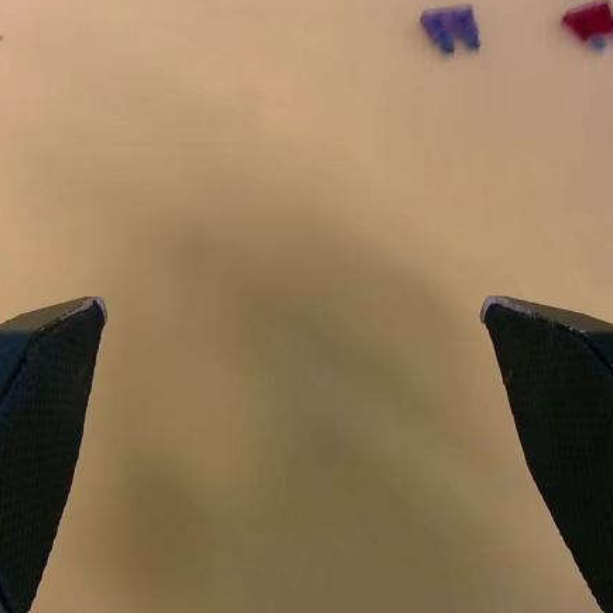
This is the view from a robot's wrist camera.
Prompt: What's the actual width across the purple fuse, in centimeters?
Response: about 1.9 centimeters

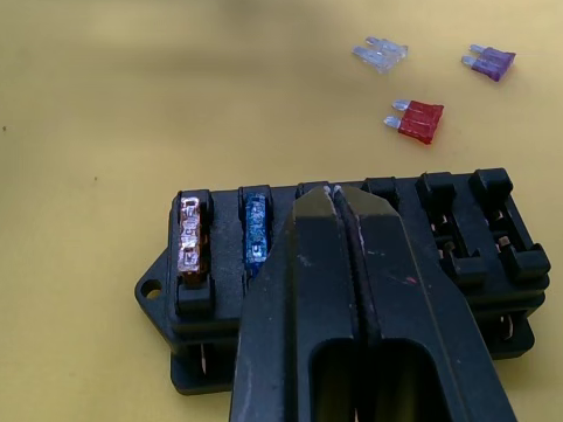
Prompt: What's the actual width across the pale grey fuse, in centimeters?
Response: about 1.9 centimeters

